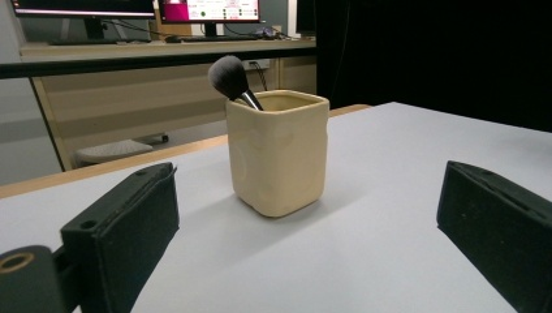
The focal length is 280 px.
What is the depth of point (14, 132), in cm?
107.7
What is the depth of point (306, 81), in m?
1.871
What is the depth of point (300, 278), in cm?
21.4
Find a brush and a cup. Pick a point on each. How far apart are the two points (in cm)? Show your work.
Brush: at (227, 71), depth ≈ 25.8 cm
Cup: at (276, 134), depth ≈ 23.9 cm
Difference across the image ≈ 7.5 cm
Depth difference = 25.8 - 23.9 = 1.9 cm
Straight-line distance = sqrt(difference across the image^2 + depth difference^2) = sqrt(7.5^2 + 1.9^2) = 7.7 cm
